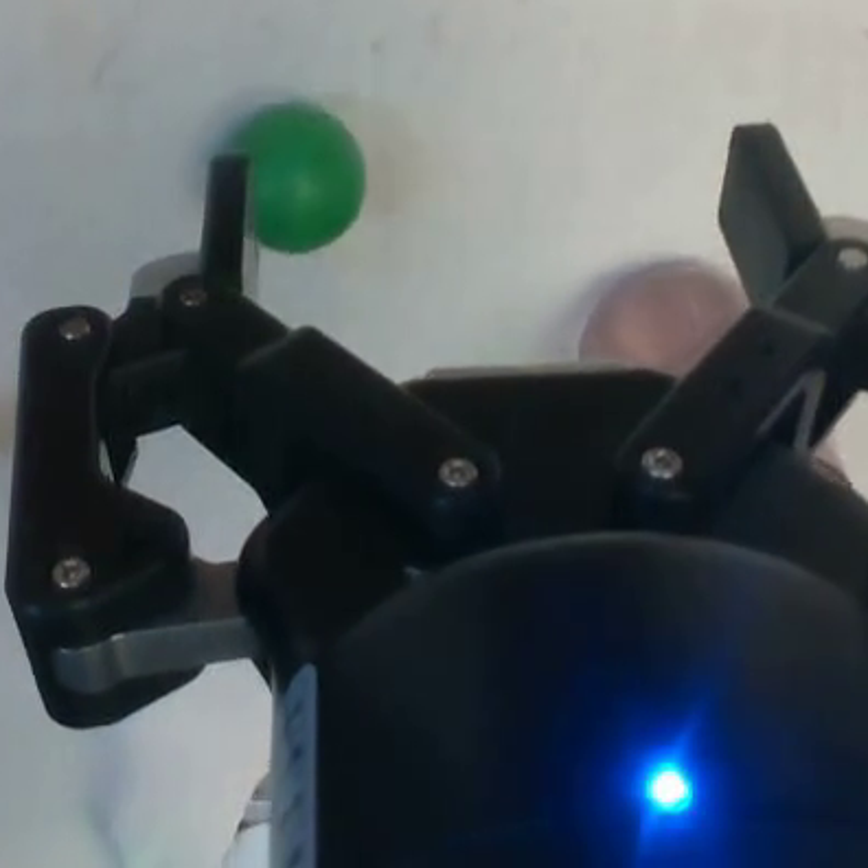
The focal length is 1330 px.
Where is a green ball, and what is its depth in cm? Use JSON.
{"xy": [305, 156], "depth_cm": 38.0}
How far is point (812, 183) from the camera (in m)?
0.421
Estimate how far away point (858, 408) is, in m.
0.486
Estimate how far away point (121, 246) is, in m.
0.440
